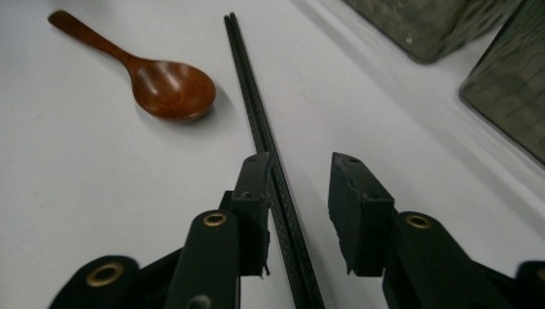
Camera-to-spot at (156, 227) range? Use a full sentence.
Seen from the camera, the spot at (156, 227) lies at a depth of 14.2 cm.

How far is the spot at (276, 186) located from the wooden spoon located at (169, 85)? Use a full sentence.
Measured in 3D, the distance from the spot at (276, 186) to the wooden spoon located at (169, 85) is 8.9 cm.

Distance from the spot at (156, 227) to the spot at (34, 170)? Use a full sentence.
The segment joining the spot at (34, 170) and the spot at (156, 227) has a length of 9.1 cm.

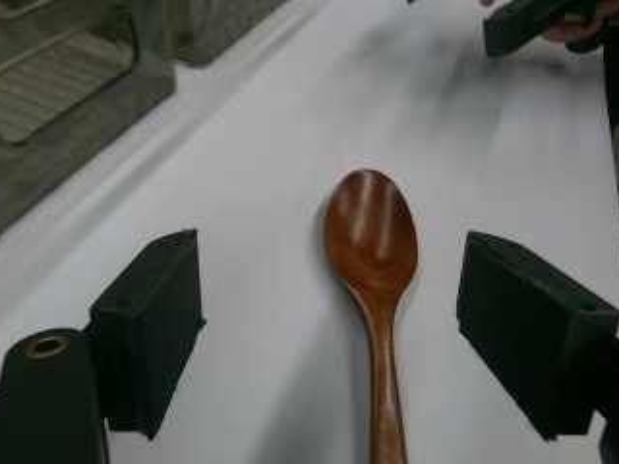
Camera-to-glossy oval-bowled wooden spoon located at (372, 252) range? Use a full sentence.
Seen from the camera, the glossy oval-bowled wooden spoon located at (372, 252) lies at a depth of 17.4 cm.

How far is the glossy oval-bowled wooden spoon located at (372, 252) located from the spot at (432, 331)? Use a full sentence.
Measured in 3D, the distance from the glossy oval-bowled wooden spoon located at (372, 252) to the spot at (432, 331) is 4.1 cm.

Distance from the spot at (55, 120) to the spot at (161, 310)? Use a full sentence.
The segment joining the spot at (161, 310) and the spot at (55, 120) has a length of 14.9 cm.

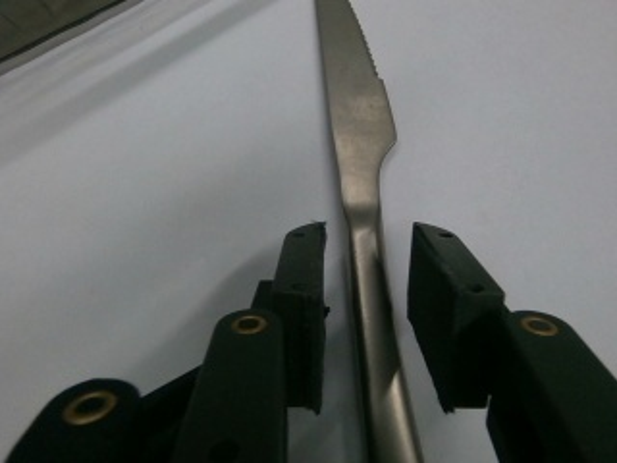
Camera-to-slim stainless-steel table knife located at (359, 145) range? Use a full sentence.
Seen from the camera, the slim stainless-steel table knife located at (359, 145) lies at a depth of 13.3 cm.

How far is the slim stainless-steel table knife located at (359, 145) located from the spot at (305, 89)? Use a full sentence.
Measured in 3D, the distance from the slim stainless-steel table knife located at (359, 145) to the spot at (305, 89) is 3.0 cm.

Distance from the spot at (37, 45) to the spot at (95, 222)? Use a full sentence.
The segment joining the spot at (95, 222) and the spot at (37, 45) has a length of 6.8 cm.

